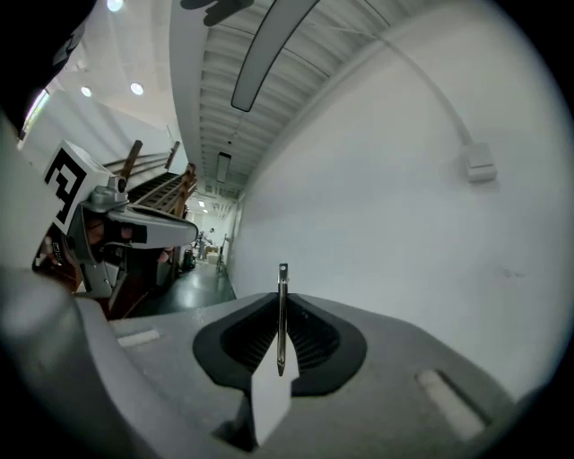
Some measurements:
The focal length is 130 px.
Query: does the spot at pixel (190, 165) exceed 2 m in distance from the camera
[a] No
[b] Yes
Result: [b] Yes
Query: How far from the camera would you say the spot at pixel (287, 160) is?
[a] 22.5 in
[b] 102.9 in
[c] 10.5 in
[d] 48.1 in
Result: [d] 48.1 in
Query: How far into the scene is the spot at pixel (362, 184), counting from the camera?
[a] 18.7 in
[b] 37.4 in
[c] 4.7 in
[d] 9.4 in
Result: [a] 18.7 in
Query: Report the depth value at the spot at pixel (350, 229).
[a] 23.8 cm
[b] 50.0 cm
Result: [b] 50.0 cm
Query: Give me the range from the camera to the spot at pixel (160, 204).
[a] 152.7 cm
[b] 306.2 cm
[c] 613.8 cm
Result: [a] 152.7 cm
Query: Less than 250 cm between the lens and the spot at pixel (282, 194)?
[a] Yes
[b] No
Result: [a] Yes
